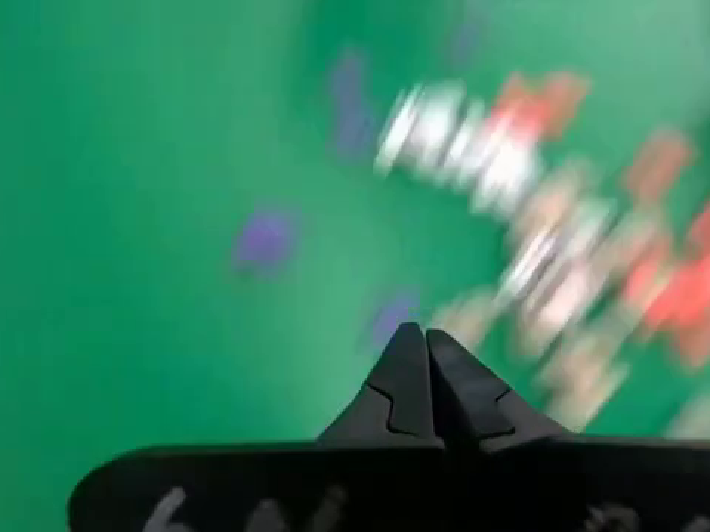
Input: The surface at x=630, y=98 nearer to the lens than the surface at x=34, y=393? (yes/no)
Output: No.
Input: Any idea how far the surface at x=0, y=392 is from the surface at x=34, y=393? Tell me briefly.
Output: Roughly 0.012 m in a straight line.
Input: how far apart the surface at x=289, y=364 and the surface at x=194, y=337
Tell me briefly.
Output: ~0.044 m
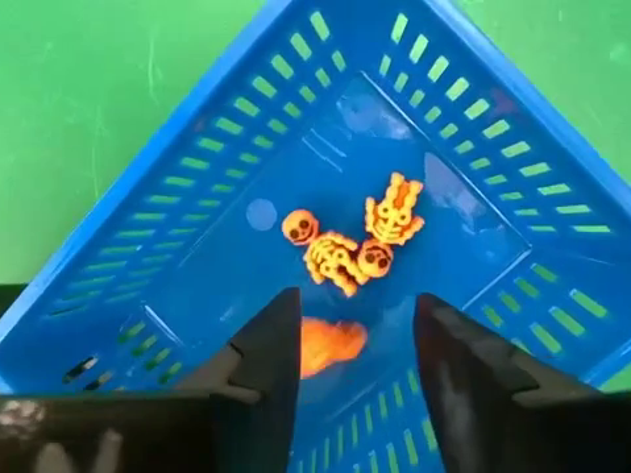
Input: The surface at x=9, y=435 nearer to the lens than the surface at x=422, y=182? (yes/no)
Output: Yes.
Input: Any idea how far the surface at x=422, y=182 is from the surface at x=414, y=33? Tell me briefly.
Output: Roughly 0.052 m in a straight line.
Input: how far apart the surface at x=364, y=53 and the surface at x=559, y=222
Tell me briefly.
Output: ~0.072 m
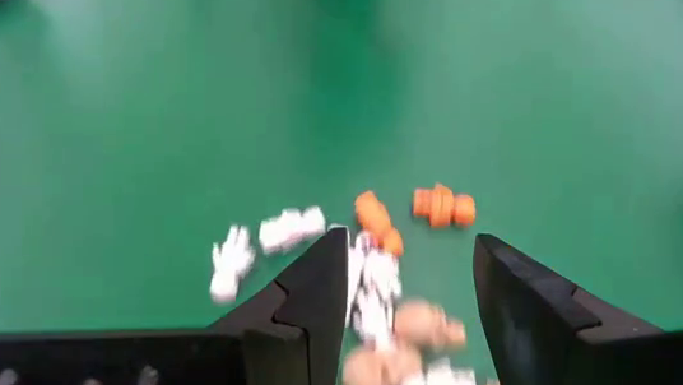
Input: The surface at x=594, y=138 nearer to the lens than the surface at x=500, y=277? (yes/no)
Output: No.
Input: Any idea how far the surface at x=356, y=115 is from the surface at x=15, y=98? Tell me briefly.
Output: Roughly 0.218 m in a straight line.
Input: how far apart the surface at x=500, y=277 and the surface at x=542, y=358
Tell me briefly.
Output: ~0.018 m
